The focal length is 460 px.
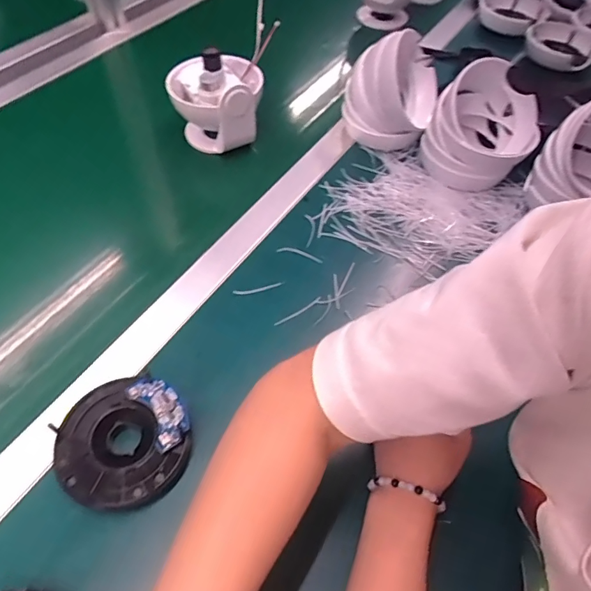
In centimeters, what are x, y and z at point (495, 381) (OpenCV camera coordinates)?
(9.2, 4.0, 21.2)

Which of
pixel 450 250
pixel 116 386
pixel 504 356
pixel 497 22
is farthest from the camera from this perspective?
pixel 497 22

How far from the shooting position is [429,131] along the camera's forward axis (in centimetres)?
59.4

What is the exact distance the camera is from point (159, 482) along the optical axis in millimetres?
347

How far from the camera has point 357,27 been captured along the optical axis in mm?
889

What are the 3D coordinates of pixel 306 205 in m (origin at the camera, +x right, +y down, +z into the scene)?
(0.013, -0.107, 0.550)

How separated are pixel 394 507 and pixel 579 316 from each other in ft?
0.67

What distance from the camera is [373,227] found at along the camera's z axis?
53.8cm

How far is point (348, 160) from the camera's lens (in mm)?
603

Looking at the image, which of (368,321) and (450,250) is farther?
(450,250)

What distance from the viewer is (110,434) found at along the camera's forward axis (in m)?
0.37

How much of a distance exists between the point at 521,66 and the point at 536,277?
76.9 centimetres

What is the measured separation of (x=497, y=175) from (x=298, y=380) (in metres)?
0.43

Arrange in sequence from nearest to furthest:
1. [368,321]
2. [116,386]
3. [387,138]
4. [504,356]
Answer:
[504,356]
[368,321]
[116,386]
[387,138]

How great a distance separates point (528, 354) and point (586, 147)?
525 mm

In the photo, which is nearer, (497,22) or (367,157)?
(367,157)

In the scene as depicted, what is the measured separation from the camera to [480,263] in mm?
214

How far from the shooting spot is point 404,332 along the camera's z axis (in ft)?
0.73

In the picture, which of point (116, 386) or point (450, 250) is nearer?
point (116, 386)

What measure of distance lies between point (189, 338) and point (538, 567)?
12.23 inches

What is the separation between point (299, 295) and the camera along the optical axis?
472 millimetres

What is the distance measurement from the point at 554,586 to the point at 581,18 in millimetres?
1037

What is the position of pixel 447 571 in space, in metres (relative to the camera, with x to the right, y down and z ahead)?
(0.114, 0.207, 0.344)
